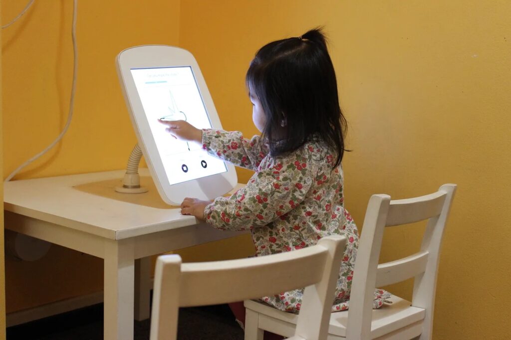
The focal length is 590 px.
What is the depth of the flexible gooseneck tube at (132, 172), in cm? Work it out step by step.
Edge pixels: (136, 144), (143, 193)
Physical span ≈ 13.1 cm
Span in pixels = √((143 − 136)² + (193 − 144)²) = 49 px
Distance = focal length × physical span ÷ span in pixels = 590 × 13.1 ÷ 49 = 157.7 cm
